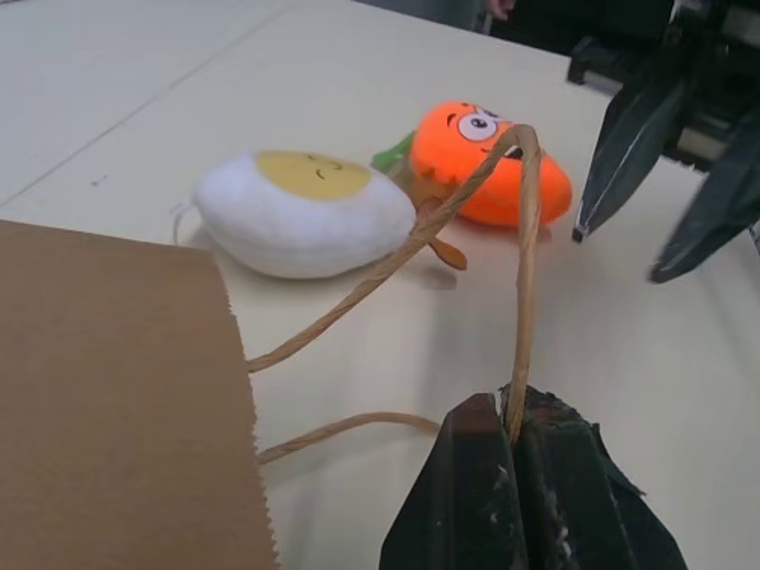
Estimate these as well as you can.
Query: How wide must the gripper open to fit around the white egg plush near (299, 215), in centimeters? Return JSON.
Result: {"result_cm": 5.5}
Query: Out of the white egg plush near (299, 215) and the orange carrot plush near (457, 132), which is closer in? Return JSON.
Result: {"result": "white egg plush"}
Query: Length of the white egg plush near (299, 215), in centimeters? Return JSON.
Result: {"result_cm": 8.8}
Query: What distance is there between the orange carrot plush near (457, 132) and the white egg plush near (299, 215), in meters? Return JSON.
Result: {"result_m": 0.111}
